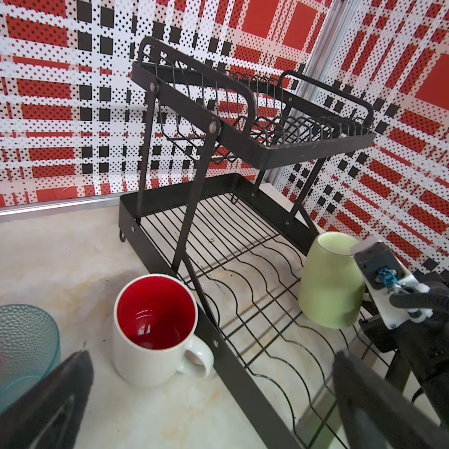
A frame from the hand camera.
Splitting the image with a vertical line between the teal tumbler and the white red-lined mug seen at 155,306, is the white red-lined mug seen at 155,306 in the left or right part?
Right.
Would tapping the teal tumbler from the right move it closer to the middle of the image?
No.
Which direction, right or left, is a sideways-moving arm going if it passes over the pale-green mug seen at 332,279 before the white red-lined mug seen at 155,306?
Left.
